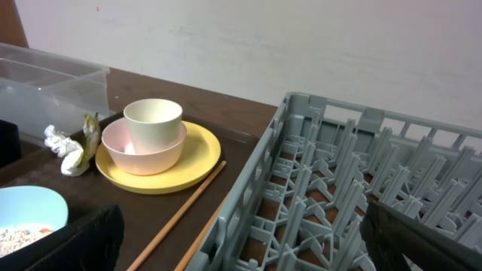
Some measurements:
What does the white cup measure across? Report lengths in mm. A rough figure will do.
69 millimeters
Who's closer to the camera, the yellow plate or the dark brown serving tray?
The dark brown serving tray
